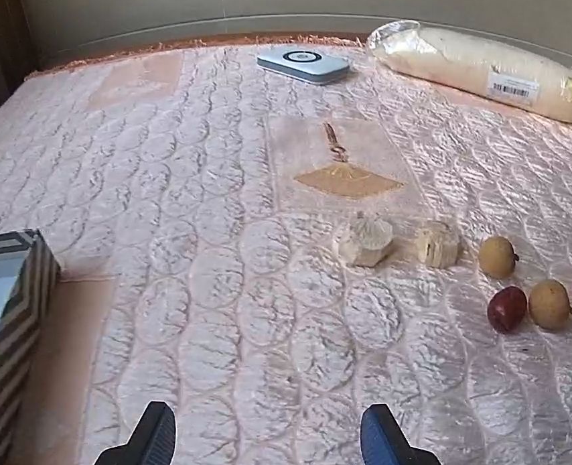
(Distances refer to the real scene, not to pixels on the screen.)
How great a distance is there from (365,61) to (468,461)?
1.481 ft

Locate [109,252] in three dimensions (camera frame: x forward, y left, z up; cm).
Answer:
(24.0, 10.9, -1.0)

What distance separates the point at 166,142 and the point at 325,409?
25.5 cm

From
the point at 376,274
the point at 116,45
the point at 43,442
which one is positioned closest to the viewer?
the point at 43,442

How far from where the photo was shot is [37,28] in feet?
2.071

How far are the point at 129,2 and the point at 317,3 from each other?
1.102ft

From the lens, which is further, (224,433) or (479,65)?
(479,65)

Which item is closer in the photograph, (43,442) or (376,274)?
(43,442)

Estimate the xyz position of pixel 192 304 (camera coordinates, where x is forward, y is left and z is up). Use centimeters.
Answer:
(21.3, 5.0, -3.8)

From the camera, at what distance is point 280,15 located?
2.270 feet

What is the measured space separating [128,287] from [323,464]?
143 mm

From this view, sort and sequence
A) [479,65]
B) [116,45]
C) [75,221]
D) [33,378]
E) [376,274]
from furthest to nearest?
[116,45]
[479,65]
[75,221]
[376,274]
[33,378]

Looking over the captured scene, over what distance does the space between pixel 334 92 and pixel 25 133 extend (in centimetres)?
33.1

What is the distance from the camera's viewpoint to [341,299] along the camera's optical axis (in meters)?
0.217

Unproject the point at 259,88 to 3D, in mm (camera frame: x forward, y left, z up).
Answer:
(411, 26, 150)

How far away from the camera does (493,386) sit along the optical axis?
6.94 inches

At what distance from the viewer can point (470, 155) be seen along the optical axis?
1.092 ft

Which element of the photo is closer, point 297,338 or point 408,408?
point 408,408

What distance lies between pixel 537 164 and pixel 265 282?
0.280 m

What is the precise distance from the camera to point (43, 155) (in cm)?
34.0

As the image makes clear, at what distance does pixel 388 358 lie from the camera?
189 mm

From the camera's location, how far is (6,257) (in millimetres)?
216

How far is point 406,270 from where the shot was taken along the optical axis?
0.234 m
